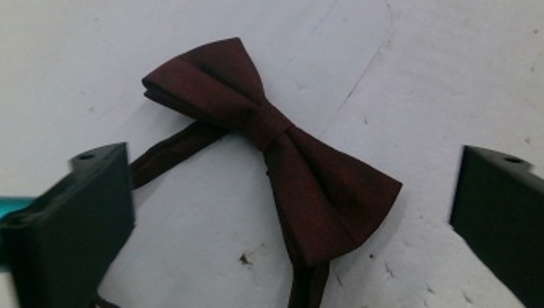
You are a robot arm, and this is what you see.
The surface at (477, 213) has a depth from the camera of 91mm.
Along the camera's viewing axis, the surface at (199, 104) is 153mm out.
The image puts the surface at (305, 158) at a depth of 147mm.
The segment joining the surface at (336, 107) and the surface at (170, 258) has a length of 106mm.
